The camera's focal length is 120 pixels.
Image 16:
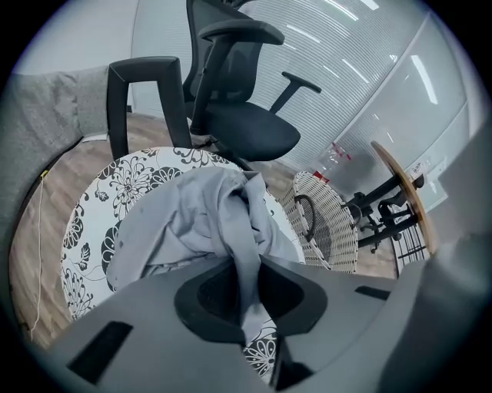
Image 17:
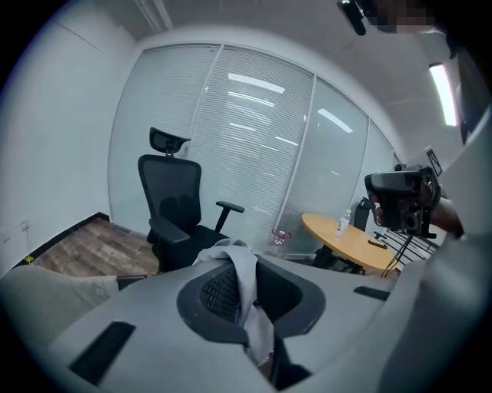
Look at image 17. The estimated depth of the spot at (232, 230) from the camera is 1.314 meters.
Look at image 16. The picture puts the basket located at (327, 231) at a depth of 0.529 meters.
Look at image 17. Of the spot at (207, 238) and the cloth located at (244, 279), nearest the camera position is the cloth located at (244, 279).
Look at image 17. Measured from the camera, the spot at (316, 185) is 1.249 meters away.
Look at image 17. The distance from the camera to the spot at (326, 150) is 1.135 meters.
